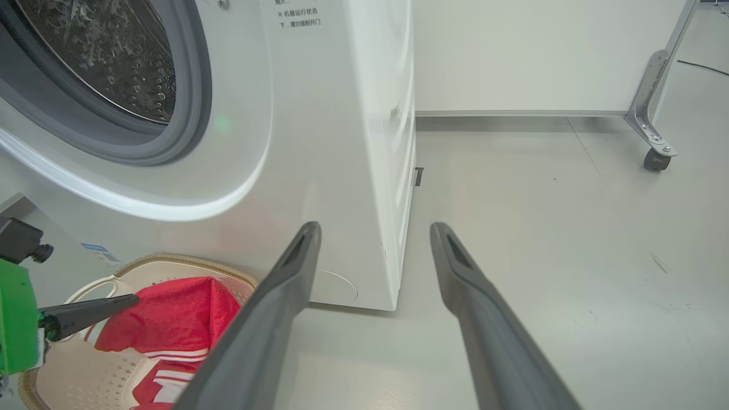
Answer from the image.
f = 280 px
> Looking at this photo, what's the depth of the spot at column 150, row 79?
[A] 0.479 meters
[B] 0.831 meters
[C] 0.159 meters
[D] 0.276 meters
A
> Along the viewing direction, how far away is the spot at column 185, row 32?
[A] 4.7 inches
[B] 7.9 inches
B
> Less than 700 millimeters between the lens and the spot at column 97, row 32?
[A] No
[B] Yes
B
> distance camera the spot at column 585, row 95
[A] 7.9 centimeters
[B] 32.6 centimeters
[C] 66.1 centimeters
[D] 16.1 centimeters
C
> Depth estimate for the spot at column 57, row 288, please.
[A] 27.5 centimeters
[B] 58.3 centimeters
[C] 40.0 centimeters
B
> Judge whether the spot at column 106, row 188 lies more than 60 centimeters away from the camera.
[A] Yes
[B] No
B
